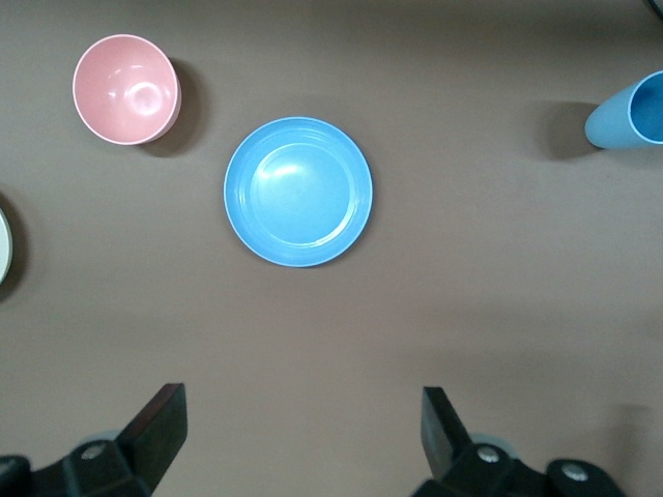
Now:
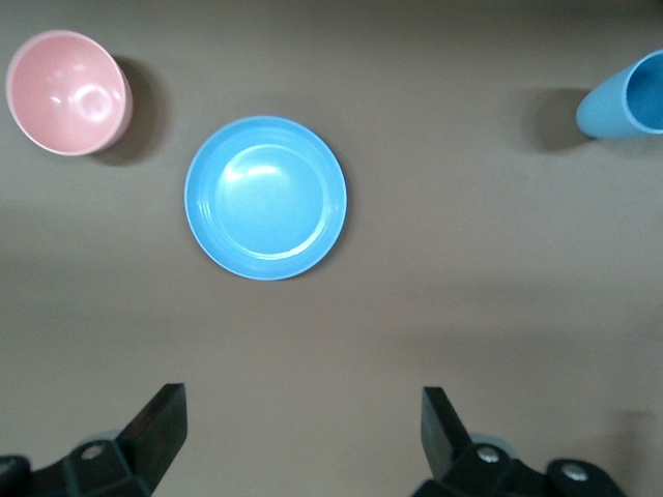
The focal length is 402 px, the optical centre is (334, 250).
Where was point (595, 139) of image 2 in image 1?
[602, 149]
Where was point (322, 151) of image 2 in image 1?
[352, 150]
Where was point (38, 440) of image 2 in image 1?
[73, 409]
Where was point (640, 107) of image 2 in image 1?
[643, 121]
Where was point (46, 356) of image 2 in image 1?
[84, 330]
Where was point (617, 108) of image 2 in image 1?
[623, 121]
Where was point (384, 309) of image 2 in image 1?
[402, 298]
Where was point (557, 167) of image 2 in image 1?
[566, 174]
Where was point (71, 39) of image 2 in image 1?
[132, 42]
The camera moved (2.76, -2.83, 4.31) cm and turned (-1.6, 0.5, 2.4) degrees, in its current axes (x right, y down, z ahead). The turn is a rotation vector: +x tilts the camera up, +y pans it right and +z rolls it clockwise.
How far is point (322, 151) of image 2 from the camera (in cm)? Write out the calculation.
Match in image 1: (352, 150)
Lens distortion: small
With the camera's turn undone = (352, 150) rotated by (1.6, -0.5, -2.4) degrees = (344, 137)
Disparity in x = 344 - 322 = 22 px
Pixels from centre = 344 - 334 = 10 px
Depth = (focal length * move right - pixels from centre * move ahead) / disparity = (402 * 2.76 - 10 * 4.31) / 22 = (1109.52 - 43.1) / 22 = 1066.42 / 22 = 48.5 cm
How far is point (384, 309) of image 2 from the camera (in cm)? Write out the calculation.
Match in image 1: (402, 298)
Lens distortion: small
With the camera's turn undone = (402, 298) rotated by (1.6, -0.5, -2.4) degrees = (400, 284)
Disparity in y = 284 - 309 = -25 px
Pixels from centre = 284 - 250 = 34 px
Depth = (focal length * move down - pixels from centre * move ahead) / disparity = (402 * (-2.83) - 34 * 4.31) / (-25) = (-1137.66 - 146.54) / (-25) = -1284.2 / (-25) = 51.4 cm
